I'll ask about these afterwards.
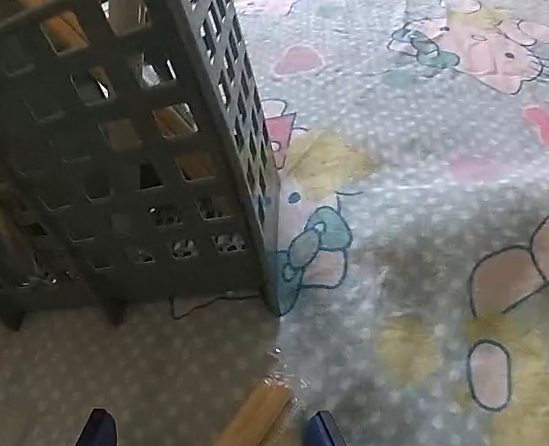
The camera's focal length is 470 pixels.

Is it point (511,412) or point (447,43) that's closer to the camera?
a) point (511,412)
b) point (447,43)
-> a)
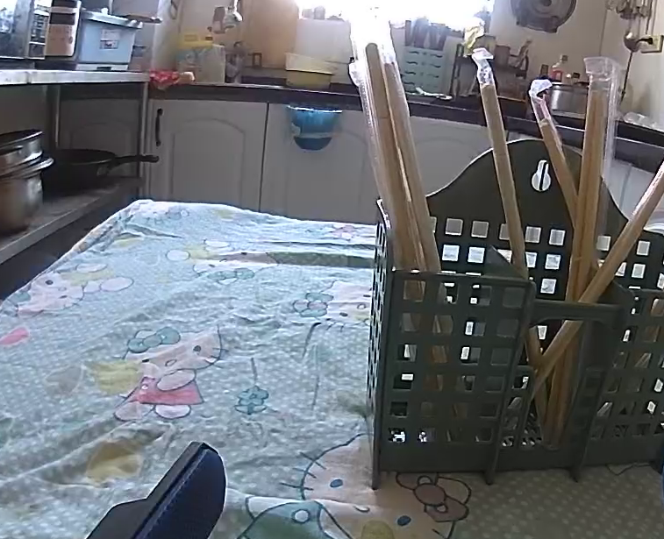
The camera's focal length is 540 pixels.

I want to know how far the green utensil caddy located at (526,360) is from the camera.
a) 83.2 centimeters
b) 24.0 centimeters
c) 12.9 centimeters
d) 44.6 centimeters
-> b)
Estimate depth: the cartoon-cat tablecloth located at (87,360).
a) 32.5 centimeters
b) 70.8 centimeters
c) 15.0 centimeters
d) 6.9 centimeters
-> a)
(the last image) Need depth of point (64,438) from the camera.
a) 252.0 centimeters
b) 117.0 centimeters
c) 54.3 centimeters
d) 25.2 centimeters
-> d)
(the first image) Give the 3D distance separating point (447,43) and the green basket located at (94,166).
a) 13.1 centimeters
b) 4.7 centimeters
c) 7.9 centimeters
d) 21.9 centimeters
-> d)
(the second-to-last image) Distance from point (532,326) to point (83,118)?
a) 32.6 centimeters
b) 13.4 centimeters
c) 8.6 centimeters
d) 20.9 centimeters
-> b)
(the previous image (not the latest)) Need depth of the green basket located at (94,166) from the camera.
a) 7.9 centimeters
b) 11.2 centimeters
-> b)
